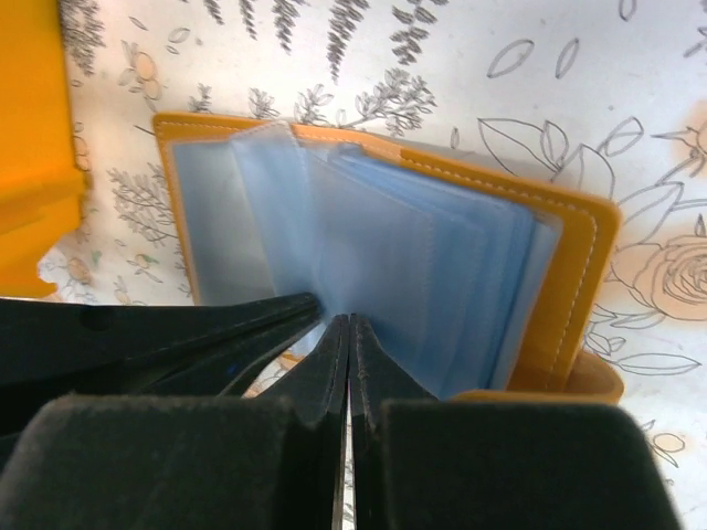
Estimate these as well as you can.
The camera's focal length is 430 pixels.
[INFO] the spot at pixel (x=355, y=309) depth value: 15.4cm
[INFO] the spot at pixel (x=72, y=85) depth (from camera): 17.8cm
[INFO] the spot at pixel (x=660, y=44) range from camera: 9.7cm
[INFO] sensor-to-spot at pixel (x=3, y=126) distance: 16.0cm
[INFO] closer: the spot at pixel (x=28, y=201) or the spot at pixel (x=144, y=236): The spot at pixel (x=28, y=201)
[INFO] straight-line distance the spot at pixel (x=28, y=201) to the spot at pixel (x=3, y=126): 2.9cm
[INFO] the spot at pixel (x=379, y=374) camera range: 9.3cm
